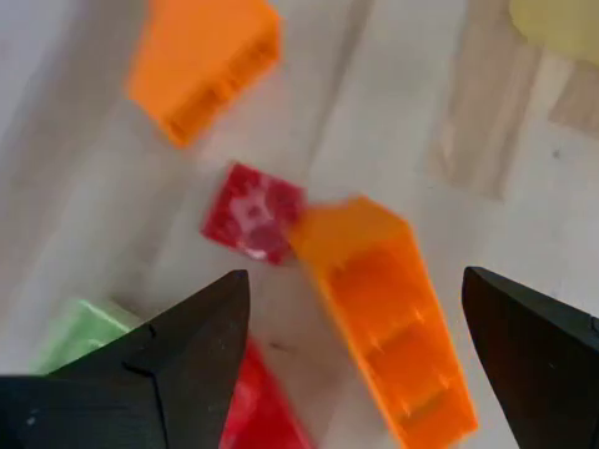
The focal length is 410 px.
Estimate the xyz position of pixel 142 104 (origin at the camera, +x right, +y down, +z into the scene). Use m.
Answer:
(-0.055, -0.043, 0.148)

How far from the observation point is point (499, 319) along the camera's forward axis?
0.09 metres

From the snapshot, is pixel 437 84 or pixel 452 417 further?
pixel 437 84

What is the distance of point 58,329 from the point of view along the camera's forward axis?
0.471 feet

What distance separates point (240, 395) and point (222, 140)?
0.10 meters

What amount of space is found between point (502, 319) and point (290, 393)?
0.342 ft

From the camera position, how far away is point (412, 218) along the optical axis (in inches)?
6.96

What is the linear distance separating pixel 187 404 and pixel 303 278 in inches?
4.07

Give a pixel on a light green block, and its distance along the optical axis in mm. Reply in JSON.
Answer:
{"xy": [86, 337], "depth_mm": 144}

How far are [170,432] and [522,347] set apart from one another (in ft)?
0.22

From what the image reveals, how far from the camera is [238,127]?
0.591 feet

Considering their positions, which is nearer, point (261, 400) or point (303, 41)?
point (261, 400)

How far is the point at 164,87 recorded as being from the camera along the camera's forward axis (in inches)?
5.85

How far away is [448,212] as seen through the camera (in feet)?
0.58

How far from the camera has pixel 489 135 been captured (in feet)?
0.60

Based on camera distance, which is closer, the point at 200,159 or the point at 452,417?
the point at 452,417

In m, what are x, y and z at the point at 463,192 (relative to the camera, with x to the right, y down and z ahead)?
(0.074, -0.014, 0.180)

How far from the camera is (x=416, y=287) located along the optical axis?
0.12 m

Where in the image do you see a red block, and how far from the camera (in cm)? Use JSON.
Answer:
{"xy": [256, 211], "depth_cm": 15.5}

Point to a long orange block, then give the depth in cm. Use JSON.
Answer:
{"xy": [384, 318], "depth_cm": 12.5}
